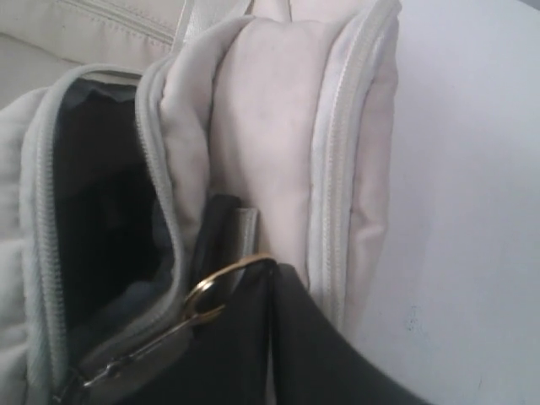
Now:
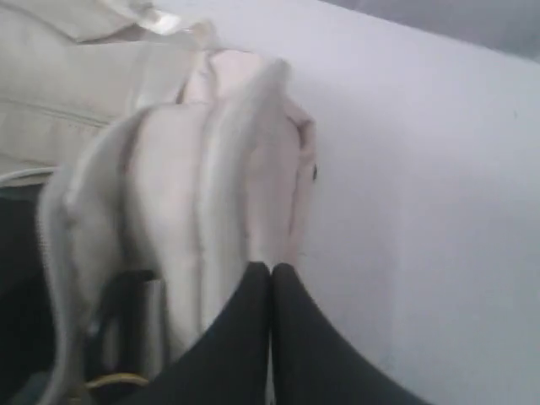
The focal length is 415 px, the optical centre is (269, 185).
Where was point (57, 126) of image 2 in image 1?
[104, 26]
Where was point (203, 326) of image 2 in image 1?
[308, 266]
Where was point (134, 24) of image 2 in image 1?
out of view
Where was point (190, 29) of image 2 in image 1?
out of view
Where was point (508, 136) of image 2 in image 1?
out of view
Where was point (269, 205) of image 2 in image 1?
[380, 149]
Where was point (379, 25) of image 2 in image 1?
out of view
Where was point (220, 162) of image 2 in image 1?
[346, 93]
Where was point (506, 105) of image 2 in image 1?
out of view
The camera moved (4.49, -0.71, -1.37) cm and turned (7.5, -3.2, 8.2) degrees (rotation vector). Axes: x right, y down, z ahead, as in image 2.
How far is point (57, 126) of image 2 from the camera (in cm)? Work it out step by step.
Match in image 1: (104, 26)
Lens distortion: small
With the camera's turn undone = (104, 26) rotated by (-7.5, 3.2, -8.2) degrees = (120, 110)
Disparity in x = 120 - 57 = 63 px
Pixels from centre = 120 - 269 = -149 px
Depth = (focal length * move right - pixels from centre * move ahead) / disparity = (415 * 4.49 - (-149) * (-1.37)) / 63 = (1863.35 - 204.13) / 63 = 1659.22 / 63 = 26.3 cm
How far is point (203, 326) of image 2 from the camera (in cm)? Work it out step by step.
Match in image 1: (308, 266)
Lens distortion: small
With the camera's turn undone = (308, 266) rotated by (-7.5, 3.2, -8.2) degrees = (349, 316)
Disparity in x = 349 - 203 = 146 px
Pixels from centre = 349 - 269 = 80 px
Depth = (focal length * move right - pixels from centre * move ahead) / disparity = (415 * 4.49 - 80 * (-1.37)) / 146 = (1863.35 - (-109.6)) / 146 = 1972.95 / 146 = 13.5 cm
